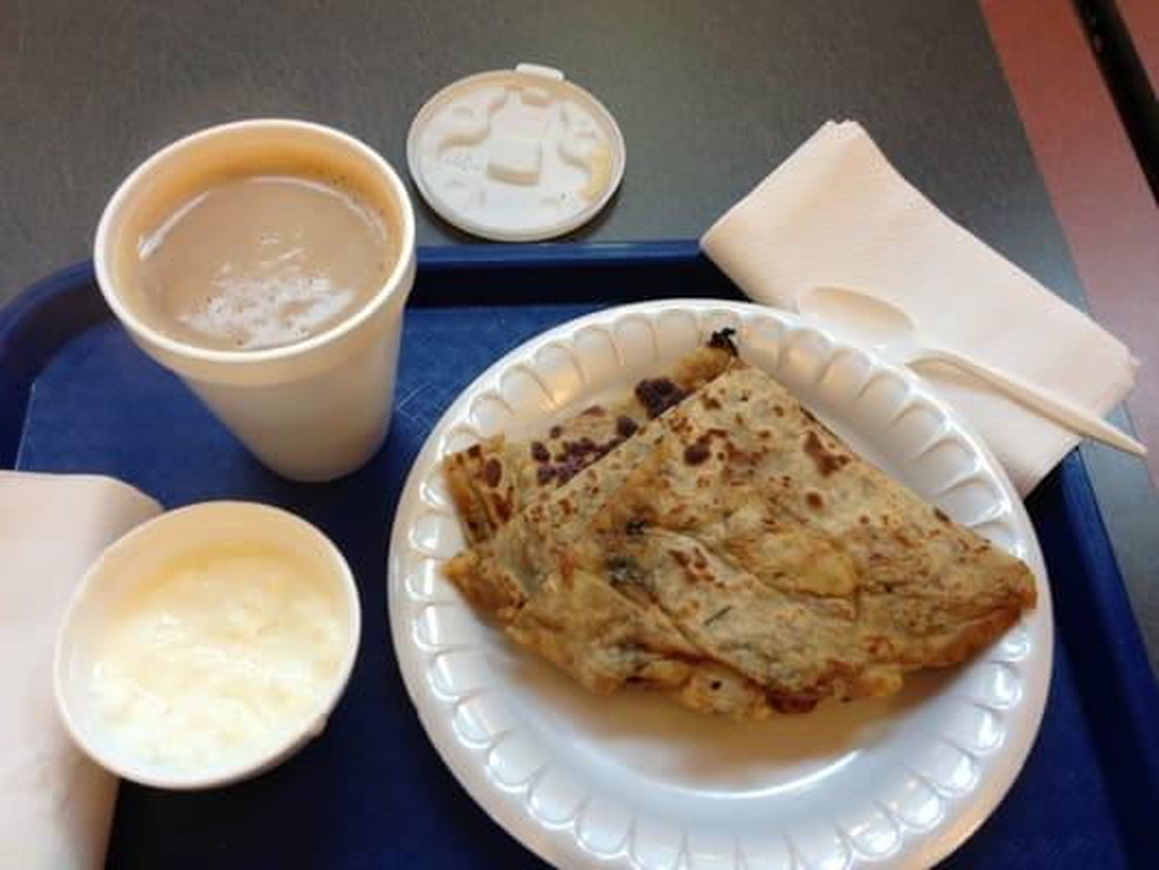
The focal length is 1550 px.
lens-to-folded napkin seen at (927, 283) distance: 57 cm
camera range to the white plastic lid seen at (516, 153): 62 cm
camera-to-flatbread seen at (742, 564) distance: 48 cm
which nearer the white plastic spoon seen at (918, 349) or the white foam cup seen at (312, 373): the white foam cup
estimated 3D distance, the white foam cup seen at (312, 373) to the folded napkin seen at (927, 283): 24 cm
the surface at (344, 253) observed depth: 48 cm
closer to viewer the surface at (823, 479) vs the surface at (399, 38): the surface at (823, 479)
